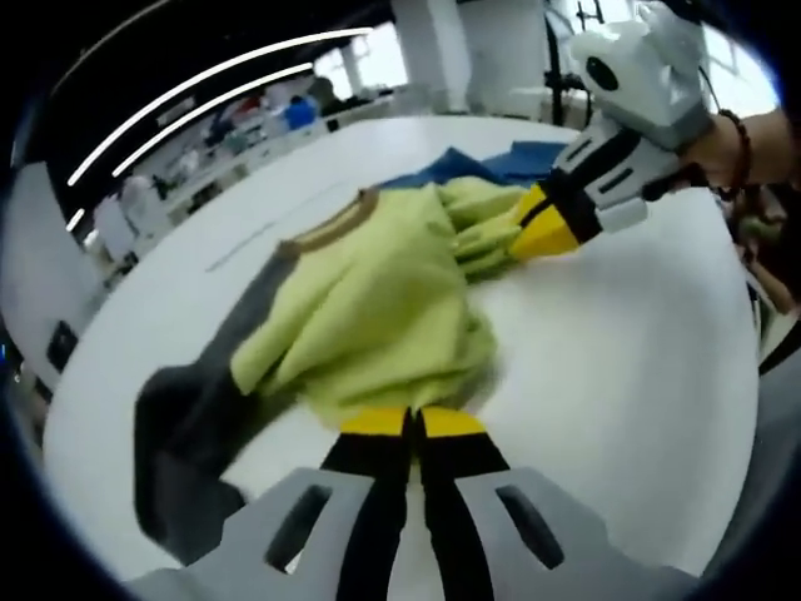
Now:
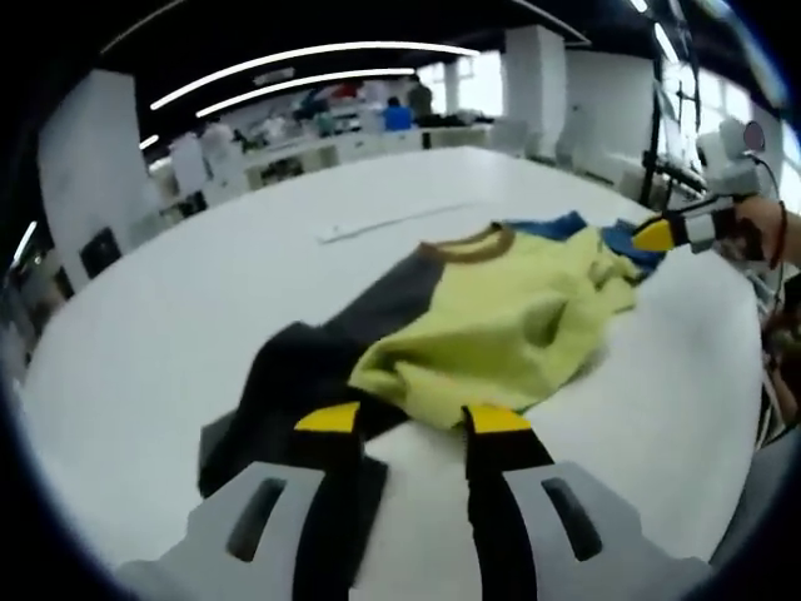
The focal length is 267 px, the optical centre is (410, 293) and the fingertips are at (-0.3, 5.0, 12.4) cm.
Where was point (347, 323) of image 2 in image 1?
[214, 351]
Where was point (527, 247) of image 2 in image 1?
[392, 204]
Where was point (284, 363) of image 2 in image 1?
[158, 410]
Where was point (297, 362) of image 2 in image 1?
[173, 405]
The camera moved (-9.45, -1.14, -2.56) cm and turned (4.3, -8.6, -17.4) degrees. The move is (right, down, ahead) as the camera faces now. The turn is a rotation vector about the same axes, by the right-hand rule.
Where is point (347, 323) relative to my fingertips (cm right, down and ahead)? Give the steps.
In image 1: (214, 351)
Lens distortion: too large to triangulate
Depth by eye ≈ 22.6 cm
Right of the camera ≈ -5.5 cm
Down from the camera ≈ 2.6 cm
Offset = (right, down, depth) − fingertips = (-5.5, 2.6, 22.6) − (-0.3, 5.0, 12.4) = (-5.2, -2.4, 10.2) cm
Is that point where the fingertips would close? no
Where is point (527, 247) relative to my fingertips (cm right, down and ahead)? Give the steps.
In image 1: (392, 204)
Lens distortion: too large to triangulate
Depth by eye ≈ 30.2 cm
Right of the camera ≈ 14.4 cm
Down from the camera ≈ -5.7 cm
Offset = (right, down, depth) − fingertips = (14.4, -5.7, 30.2) − (-0.3, 5.0, 12.4) = (14.7, -10.7, 17.8) cm
Is that point where the fingertips would close? no
